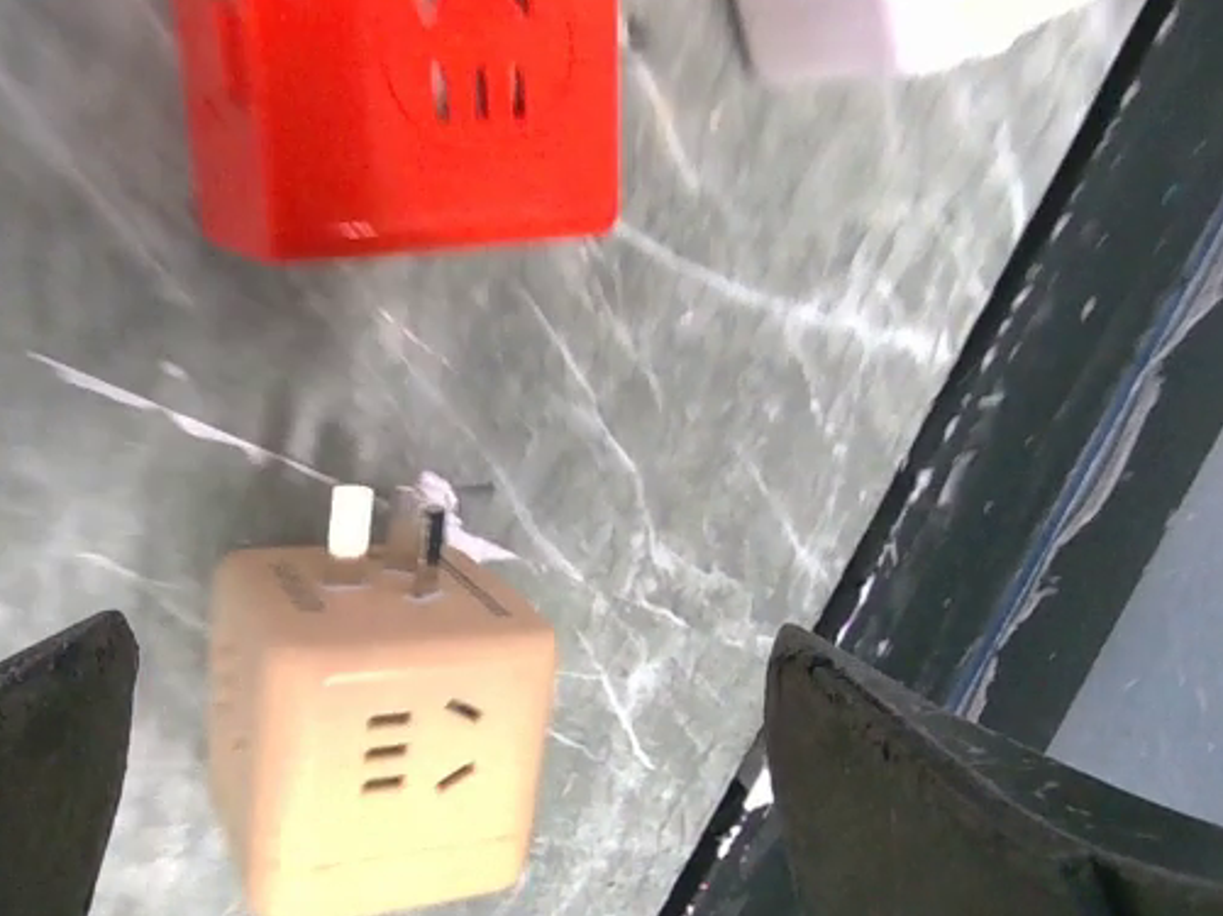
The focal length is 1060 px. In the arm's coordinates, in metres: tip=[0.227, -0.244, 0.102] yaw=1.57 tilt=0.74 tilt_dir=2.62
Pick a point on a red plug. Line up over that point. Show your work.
Red plug: at (399, 47)
Spot straight below the gripper: (296, 501)
Offset right in the picture ~ 0.002 m
Offset up in the picture ~ 0.081 m
Picture right, in the arm's axes = (cos(yaw), sin(yaw)) = (cos(1.57), sin(1.57)) = (0.001, 1.000)
Picture up, in the arm's axes = (-sin(yaw), cos(yaw)) = (-1.000, 0.001)
Move = offset right * picture right + offset up * picture up = 0.002 * (0.001, 1.000) + 0.081 * (-1.000, 0.001) = (-0.081, 0.002) m
New position = tip + move = (0.227, -0.244) + (-0.081, 0.002) = (0.146, -0.242) m
Length of the move = sqrt((-0.081)**2 + 0.002**2) = 0.081 m
Lined up before the move (within 0.02 m)? 0.081 >= 0.02, so no
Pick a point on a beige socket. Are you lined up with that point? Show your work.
Beige socket: at (384, 687)
Spot straight below the gripper: (296, 501)
Offset right in the picture ~ 0.001 m
Offset up in the picture ~ -0.021 m
Picture right, in the arm's axes = (cos(yaw), sin(yaw)) = (cos(1.57), sin(1.57)) = (0.001, 1.000)
Picture up, in the arm's axes = (-sin(yaw), cos(yaw)) = (-1.000, 0.001)
Move = offset right * picture right + offset up * picture up = 0.001 * (0.001, 1.000) + (-0.021) * (-1.000, 0.001) = (0.021, 0.001) m
New position = tip + move = (0.227, -0.244) + (0.021, 0.001) = (0.248, -0.243) m
Length of the move = sqrt(0.021**2 + 0.001**2) = 0.021 m
Lined up (within 0.02 m)? 0.021 >= 0.02, so no
